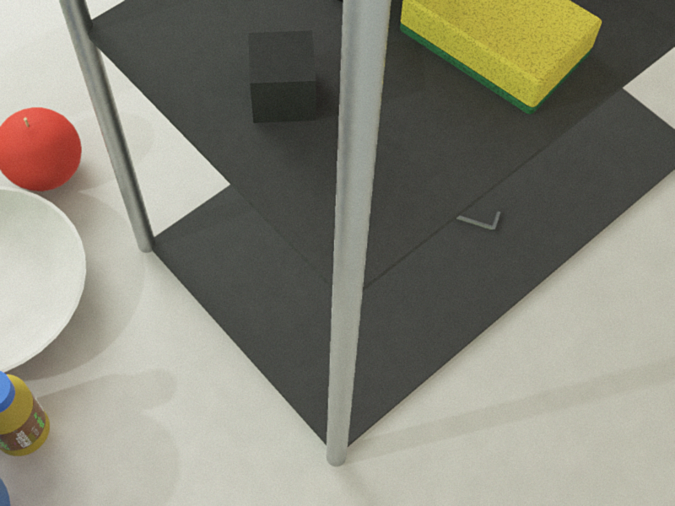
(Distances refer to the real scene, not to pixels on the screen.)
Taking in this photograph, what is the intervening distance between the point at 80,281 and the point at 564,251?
0.416m

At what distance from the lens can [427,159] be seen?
0.567 m

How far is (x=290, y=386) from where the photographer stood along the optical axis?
78.9 cm

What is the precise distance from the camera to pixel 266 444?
771mm

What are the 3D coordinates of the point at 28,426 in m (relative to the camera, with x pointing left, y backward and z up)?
(0.232, -0.728, -0.130)

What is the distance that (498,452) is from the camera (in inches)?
30.37

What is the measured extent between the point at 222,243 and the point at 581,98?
0.372 metres

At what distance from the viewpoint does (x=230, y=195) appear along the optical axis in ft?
2.877

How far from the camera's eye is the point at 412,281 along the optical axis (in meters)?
0.838

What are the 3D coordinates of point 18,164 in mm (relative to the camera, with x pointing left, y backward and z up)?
(273, -829, 75)

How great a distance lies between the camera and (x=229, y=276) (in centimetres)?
83.7

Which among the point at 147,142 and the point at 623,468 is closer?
the point at 623,468

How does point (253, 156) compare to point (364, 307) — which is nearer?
point (253, 156)

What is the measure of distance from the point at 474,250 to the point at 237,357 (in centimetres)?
22.7

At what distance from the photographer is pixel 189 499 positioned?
0.748m

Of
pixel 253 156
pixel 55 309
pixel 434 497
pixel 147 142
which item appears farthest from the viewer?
pixel 147 142

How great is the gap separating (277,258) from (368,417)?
0.164 meters

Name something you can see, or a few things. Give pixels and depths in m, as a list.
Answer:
- hex key [483, 224]: 0.863 m
